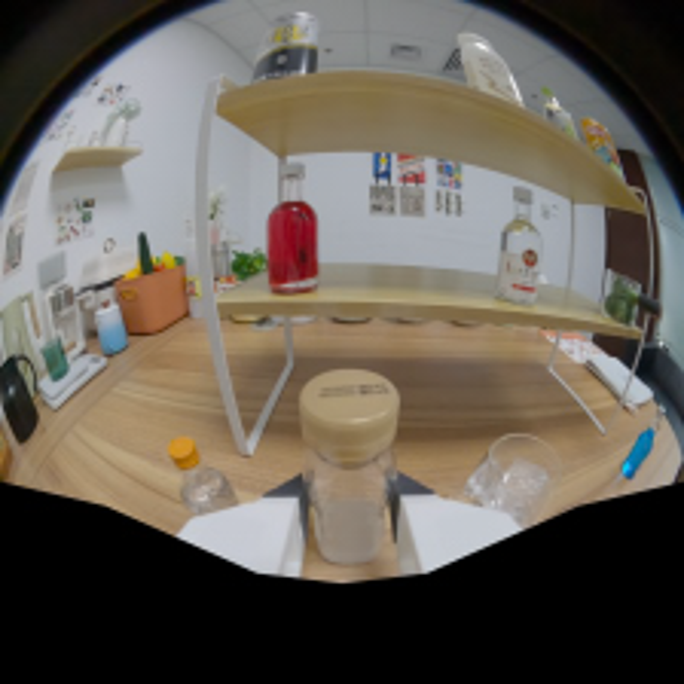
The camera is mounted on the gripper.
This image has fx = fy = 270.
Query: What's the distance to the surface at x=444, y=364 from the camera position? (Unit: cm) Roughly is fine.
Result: The surface at x=444, y=364 sits about 42 centimetres away.
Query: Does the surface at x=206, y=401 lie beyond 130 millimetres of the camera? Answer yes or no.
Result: Yes.
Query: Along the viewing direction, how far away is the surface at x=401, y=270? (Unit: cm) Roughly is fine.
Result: I'd say 30 centimetres.
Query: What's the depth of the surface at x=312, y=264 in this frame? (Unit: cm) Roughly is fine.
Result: About 19 centimetres from the camera.
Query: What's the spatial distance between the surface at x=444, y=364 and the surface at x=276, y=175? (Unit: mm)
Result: approx 1942 millimetres
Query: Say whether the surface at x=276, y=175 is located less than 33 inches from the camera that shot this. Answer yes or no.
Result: No.
